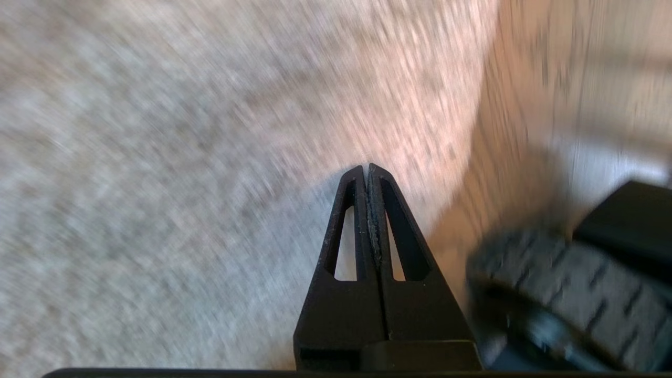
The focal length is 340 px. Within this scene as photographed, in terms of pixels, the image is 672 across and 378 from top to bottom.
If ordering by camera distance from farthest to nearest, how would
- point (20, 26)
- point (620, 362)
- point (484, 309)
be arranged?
point (484, 309) → point (620, 362) → point (20, 26)

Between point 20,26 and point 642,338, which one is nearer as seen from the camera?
point 20,26

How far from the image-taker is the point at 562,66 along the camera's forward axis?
0.250 metres

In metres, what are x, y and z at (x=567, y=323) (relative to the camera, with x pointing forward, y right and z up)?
(0.220, 0.150, -0.084)

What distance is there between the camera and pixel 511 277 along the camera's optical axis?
24.6 centimetres

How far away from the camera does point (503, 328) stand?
0.955ft

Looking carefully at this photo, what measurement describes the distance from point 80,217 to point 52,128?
0.025 m

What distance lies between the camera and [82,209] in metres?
0.092

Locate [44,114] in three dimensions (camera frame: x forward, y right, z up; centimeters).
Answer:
(8.0, -6.9, 1.9)

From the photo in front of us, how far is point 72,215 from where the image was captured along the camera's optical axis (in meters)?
0.092

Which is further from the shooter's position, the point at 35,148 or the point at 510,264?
the point at 510,264

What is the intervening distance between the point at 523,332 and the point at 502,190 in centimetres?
11.5

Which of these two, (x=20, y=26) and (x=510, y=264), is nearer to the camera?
(x=20, y=26)

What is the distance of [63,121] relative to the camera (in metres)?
0.083

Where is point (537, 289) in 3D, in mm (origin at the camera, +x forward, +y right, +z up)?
(233, 138, -65)

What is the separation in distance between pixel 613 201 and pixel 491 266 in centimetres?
20.1

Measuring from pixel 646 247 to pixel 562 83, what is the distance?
177 mm

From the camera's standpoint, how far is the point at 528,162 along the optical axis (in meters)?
0.266

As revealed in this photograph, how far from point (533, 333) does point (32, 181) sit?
0.989 feet

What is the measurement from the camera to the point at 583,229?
0.336 meters

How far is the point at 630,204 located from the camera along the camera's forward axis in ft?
1.143

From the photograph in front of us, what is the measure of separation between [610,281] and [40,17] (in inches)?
12.01

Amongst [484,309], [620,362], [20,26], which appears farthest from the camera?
[484,309]
